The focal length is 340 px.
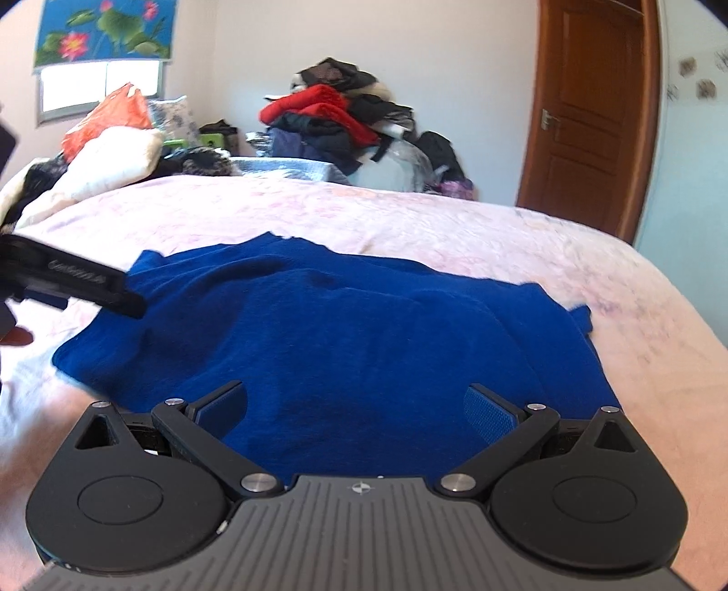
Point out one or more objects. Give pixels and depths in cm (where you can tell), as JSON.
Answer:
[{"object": "brown wooden door", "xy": [591, 118], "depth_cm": 165.0}, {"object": "lotus-print blind", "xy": [105, 32]}]

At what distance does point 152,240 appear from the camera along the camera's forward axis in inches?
15.55

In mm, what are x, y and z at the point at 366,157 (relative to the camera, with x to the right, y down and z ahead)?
(42, -843, 1837)

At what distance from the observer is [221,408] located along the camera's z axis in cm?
10.2

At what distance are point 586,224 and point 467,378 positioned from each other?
2.478 meters

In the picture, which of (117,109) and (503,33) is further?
(503,33)

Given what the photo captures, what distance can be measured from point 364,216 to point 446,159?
5.619 feet

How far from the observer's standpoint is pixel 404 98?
2.037 meters

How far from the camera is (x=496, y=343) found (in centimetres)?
22.9

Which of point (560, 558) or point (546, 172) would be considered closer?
point (560, 558)

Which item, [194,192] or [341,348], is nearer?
[341,348]

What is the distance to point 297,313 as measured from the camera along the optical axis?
0.238 m

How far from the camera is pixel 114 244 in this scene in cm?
38.1

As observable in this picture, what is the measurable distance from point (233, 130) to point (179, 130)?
62.4 centimetres

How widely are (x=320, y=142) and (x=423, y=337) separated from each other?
1663 mm

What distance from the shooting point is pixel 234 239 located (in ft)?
1.341

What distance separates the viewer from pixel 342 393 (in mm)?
191

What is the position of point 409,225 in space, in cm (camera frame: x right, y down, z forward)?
(7.4, -11.6, 49.5)
